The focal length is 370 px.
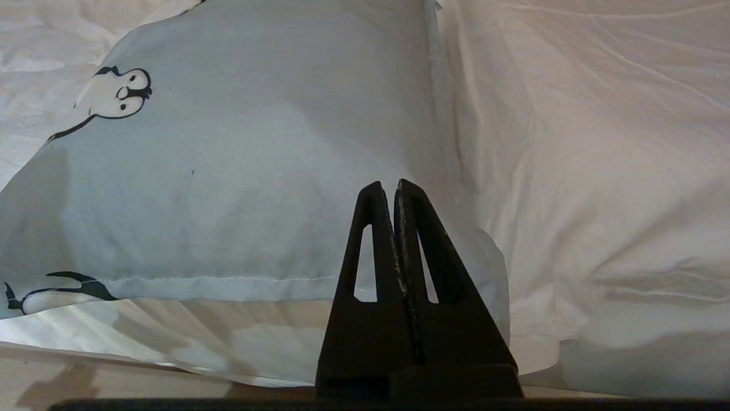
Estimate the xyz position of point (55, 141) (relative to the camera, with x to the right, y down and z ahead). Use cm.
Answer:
(-20.1, -4.3, 23.6)

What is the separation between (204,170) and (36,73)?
0.57m

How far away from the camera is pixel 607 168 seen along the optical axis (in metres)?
0.26

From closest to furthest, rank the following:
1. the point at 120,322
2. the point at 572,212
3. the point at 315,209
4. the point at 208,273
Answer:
the point at 315,209
the point at 208,273
the point at 572,212
the point at 120,322

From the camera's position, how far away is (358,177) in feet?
0.60

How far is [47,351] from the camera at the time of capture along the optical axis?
0.49 metres

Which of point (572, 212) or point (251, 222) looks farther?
point (572, 212)

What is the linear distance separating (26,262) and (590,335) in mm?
372

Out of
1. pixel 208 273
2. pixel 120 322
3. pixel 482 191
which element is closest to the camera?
pixel 208 273

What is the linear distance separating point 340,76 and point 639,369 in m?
0.28

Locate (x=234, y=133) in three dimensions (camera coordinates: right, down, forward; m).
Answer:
(-0.071, -0.041, 0.199)

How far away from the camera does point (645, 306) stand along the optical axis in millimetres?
243

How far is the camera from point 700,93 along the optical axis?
289 mm

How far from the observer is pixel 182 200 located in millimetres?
205

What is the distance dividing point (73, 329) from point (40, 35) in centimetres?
55.8

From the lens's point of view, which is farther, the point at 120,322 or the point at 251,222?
the point at 120,322

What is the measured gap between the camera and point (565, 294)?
0.24 metres

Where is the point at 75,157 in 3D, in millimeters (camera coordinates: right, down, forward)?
(-178, -31, 224)

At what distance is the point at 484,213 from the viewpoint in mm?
295

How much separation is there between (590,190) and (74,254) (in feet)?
1.11

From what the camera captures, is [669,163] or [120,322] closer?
[669,163]

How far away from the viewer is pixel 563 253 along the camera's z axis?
0.25 meters

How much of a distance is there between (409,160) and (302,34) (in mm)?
121
